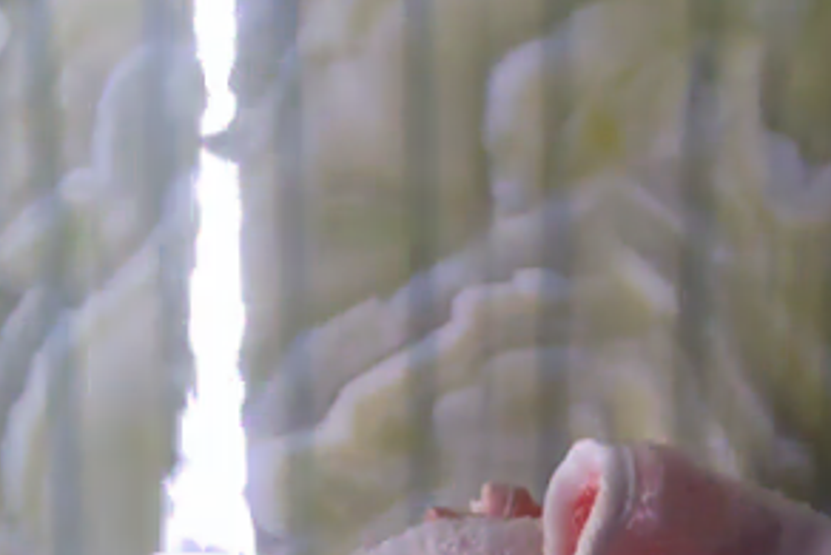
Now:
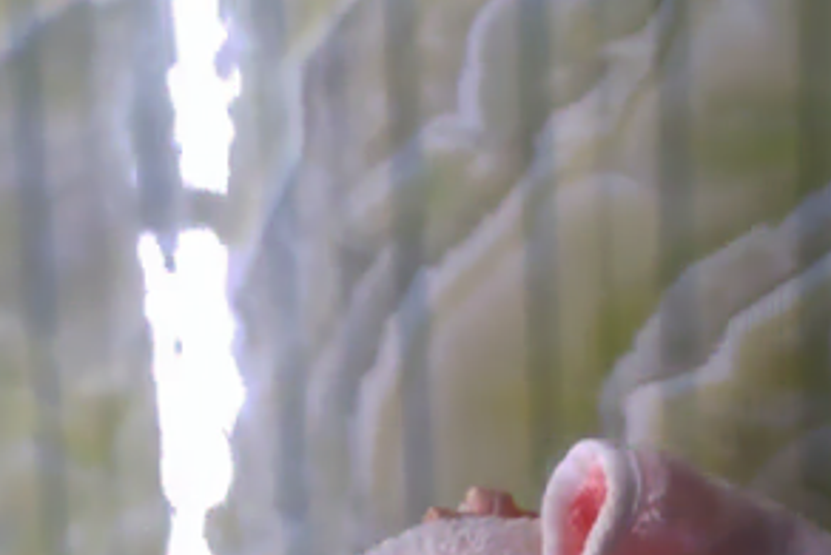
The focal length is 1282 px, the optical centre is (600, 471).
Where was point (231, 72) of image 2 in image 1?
out of view
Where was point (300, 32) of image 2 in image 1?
out of view
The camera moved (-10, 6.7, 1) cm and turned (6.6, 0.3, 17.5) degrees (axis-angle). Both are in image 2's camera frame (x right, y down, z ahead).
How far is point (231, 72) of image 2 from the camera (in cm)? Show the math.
In image 1: out of view, so can't triangulate
Estimated depth ≈ 38.6 cm
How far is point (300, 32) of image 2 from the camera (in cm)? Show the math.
In image 1: out of view, so can't triangulate
Estimated depth ≈ 38.2 cm
